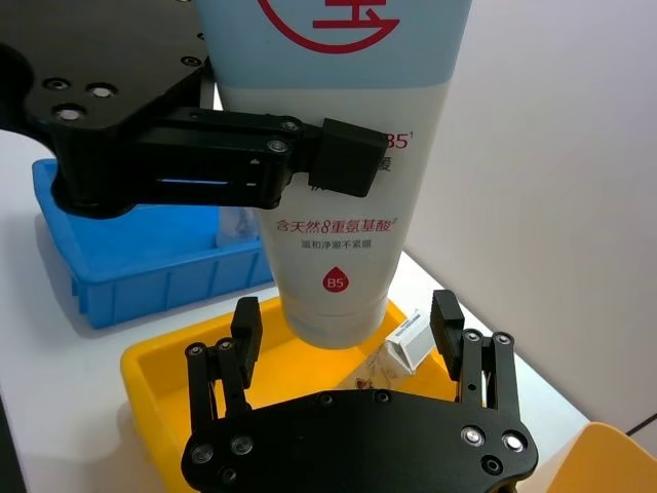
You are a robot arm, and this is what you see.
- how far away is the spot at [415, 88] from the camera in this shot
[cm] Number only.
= 10.0
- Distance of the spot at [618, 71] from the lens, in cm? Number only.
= 38.5
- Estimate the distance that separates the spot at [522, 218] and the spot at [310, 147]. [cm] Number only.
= 45.8
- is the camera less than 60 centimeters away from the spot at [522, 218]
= yes
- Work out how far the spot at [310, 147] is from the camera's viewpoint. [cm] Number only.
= 9.8
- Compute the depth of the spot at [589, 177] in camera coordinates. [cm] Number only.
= 42.5
